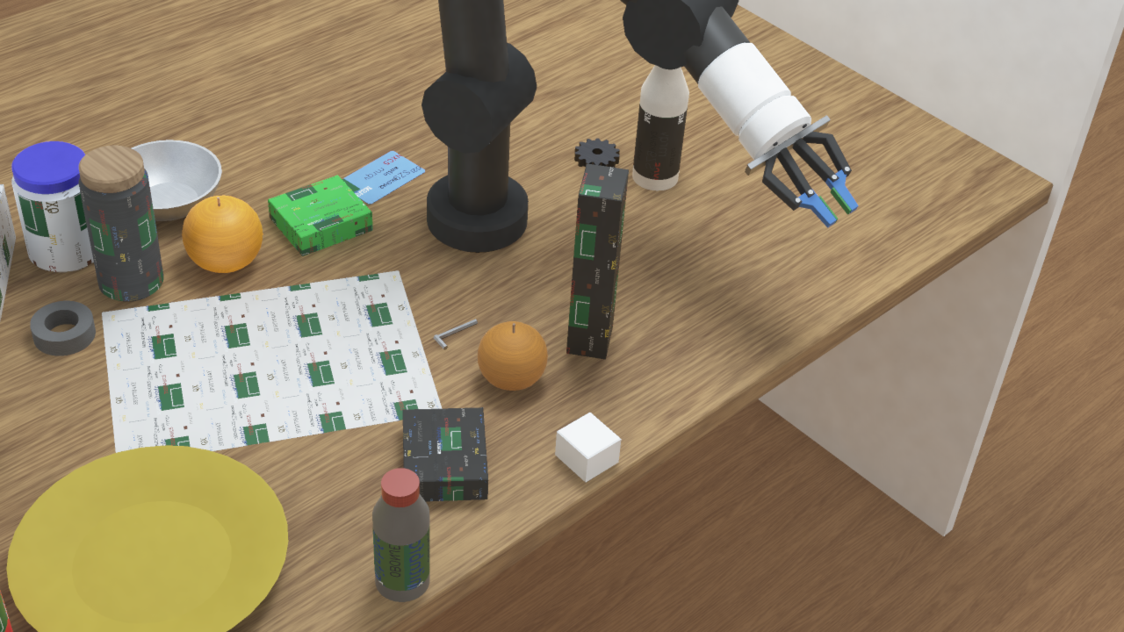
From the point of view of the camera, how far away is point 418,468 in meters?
1.37

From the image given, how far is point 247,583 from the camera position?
1285 mm

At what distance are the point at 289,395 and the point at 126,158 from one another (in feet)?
0.90

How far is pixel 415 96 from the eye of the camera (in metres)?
1.84

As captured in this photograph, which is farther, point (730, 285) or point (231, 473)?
point (730, 285)

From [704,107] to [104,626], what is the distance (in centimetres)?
94.9

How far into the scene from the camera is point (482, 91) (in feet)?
4.95

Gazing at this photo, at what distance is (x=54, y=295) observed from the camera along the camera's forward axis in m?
1.55

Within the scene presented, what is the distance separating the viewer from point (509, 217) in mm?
1625

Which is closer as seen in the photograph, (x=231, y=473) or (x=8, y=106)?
(x=231, y=473)

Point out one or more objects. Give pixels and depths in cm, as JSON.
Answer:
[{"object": "jar", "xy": [52, 206], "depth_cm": 151.3}, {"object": "card", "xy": [382, 176], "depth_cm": 172.0}]

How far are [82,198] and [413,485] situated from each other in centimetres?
48.5

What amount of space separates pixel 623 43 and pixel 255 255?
60.8cm

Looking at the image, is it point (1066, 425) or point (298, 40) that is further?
point (1066, 425)

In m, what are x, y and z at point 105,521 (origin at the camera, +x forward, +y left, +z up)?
(1.336, 0.391, -0.177)

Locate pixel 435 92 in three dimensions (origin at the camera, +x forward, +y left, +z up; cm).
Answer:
(152.6, 12.3, 21.9)

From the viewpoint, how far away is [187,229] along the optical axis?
1550mm

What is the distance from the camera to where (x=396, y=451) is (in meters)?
1.42
